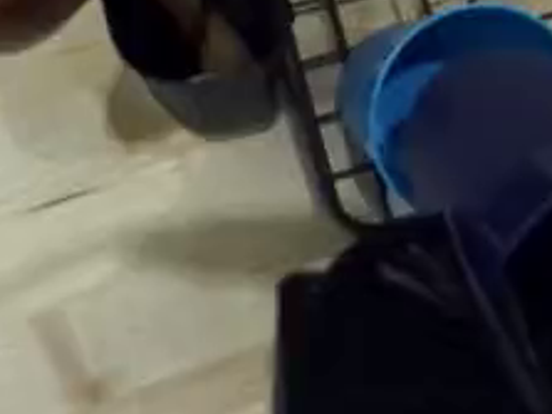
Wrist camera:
Along the camera's viewing axis, the spot at column 228, row 157 is 412 millimetres out.
Seen from the camera, the spot at column 521, row 192 lies at a depth of 185 millimetres.
From the viewpoint of this photo, the spot at column 293, row 231 is 409 millimetres away.
In the comparison between the spot at column 528, row 85 and the spot at column 184, row 383, the closer to the camera is the spot at column 528, row 85.
Going straight from the spot at column 184, row 383 to the spot at column 528, row 85 covers 234 millimetres.
